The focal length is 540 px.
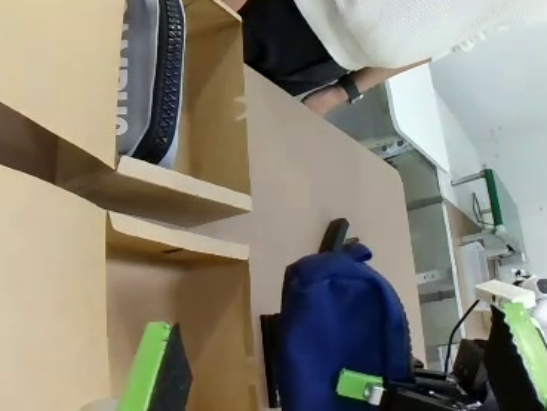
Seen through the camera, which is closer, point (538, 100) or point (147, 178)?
point (147, 178)

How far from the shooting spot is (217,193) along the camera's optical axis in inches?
19.62

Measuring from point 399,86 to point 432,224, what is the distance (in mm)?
718

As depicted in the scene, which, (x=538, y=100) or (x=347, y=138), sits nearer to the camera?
(x=347, y=138)

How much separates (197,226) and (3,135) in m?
0.26

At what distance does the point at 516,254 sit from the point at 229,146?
2.27 metres

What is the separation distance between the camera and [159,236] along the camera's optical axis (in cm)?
43.4

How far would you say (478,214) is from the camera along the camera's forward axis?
231.3 cm

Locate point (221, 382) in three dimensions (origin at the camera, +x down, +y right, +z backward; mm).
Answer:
(177, -53, -519)

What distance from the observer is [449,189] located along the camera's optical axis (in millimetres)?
2078

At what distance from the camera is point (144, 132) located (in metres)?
0.44

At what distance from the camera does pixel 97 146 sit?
0.37 meters

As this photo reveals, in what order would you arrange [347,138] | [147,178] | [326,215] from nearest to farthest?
[147,178], [326,215], [347,138]

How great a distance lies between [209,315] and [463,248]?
5.547 ft

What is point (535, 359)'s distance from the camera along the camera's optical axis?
10.6 cm

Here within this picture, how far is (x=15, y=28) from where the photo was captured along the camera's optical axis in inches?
11.68

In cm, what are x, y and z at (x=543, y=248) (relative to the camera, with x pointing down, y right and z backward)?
(27.6, 166.3, -303.3)

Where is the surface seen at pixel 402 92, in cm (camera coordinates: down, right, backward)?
(-33.3, 37.9, -153.3)

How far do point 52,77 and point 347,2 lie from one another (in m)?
0.65

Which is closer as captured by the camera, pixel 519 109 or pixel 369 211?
pixel 369 211

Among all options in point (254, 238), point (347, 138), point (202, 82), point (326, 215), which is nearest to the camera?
point (202, 82)

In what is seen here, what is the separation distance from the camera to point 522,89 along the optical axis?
2.86 metres

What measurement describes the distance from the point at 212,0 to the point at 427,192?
1.64 m
